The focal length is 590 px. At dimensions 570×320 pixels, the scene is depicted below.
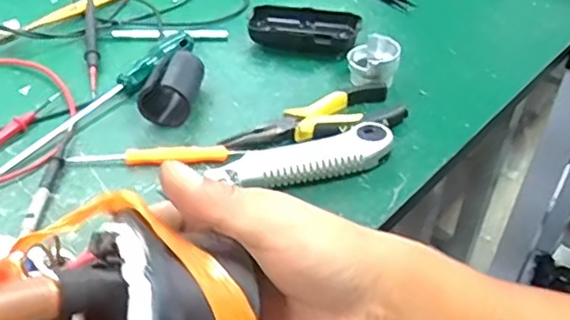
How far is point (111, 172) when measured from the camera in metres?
0.47

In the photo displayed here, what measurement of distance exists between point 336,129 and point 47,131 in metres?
0.24

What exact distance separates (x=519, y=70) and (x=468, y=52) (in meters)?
0.06

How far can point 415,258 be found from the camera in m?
0.30

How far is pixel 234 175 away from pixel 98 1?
1.058 ft

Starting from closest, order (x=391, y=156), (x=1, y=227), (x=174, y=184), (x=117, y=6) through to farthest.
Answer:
(x=174, y=184), (x=1, y=227), (x=391, y=156), (x=117, y=6)

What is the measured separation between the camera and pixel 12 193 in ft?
1.47

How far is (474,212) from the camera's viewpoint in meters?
1.24

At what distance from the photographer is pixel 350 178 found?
45.4 centimetres

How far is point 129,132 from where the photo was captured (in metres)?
0.50

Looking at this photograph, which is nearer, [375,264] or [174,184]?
[174,184]

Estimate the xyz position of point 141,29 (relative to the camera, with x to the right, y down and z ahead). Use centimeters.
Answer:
(-14.8, -13.5, 61.6)

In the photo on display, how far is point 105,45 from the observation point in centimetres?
60.9

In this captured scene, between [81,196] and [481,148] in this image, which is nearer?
[81,196]

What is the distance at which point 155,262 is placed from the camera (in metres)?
0.23

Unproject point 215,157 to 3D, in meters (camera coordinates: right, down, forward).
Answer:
(-0.054, -0.002, 0.469)

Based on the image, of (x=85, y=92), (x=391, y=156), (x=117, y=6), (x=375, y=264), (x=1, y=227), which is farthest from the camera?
(x=117, y=6)

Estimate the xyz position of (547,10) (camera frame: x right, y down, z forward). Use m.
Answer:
(0.301, -0.171, 0.678)

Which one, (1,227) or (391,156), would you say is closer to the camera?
(1,227)

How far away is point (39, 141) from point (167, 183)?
0.29m

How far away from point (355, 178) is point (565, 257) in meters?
0.83

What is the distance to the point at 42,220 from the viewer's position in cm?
42.2

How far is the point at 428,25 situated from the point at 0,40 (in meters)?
0.43
